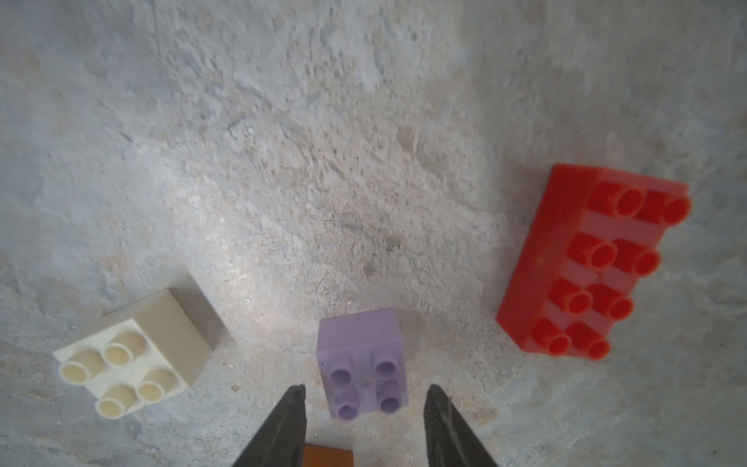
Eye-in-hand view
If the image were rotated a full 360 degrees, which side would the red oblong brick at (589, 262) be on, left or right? right
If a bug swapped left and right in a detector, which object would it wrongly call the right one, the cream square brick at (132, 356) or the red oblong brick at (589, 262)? the cream square brick
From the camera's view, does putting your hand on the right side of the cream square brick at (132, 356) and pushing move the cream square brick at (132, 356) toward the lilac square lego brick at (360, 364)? no
